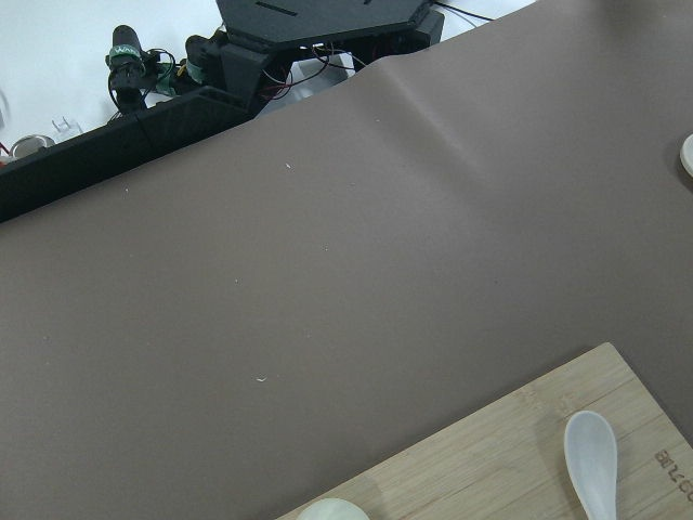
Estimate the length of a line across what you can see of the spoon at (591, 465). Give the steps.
Actual size: about 3.6 cm
Endpoints: (566, 465), (617, 465)
Apparent size = 617 - 566 = 51 px
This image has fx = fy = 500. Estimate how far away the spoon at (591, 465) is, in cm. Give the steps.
Depth = focal length * actual size / apparent size = 500 * 3.6 / 51 = 35.3 cm
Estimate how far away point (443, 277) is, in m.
0.452
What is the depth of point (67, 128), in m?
0.607
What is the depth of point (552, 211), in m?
0.484
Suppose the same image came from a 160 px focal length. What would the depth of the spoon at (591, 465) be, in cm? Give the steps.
Depth = focal length * actual size / apparent size = 160 * 3.6 / 51 = 11.3 cm
